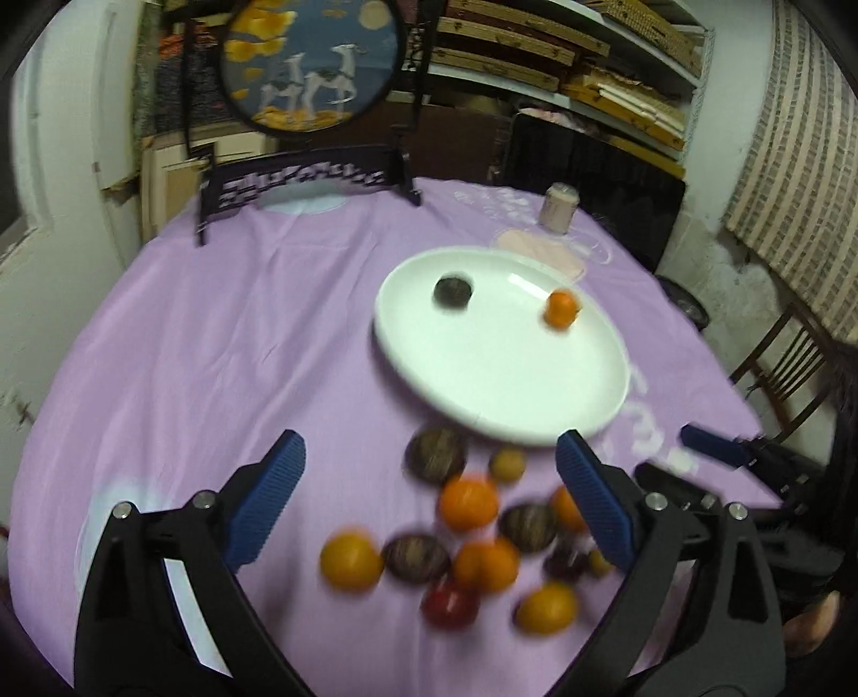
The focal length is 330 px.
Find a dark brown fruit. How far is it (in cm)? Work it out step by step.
Pixel: (453, 293)
Opposite edges: (434, 286), (471, 298)
Size in the image = sqrt((471 - 434)^2 + (298 - 286)^2) = 39 px
True size ≈ 3.9 cm
Depth = focal length * true size / size in the image = 330 * 3.9 / 39 = 33.0 cm
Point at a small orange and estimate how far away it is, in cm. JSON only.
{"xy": [562, 309], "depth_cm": 33.8}
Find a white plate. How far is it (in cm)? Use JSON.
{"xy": [499, 397], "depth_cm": 26.9}
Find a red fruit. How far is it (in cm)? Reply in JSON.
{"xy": [449, 605], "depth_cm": 13.5}
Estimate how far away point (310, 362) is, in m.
0.258
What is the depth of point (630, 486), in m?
0.073
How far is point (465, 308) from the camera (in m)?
0.348
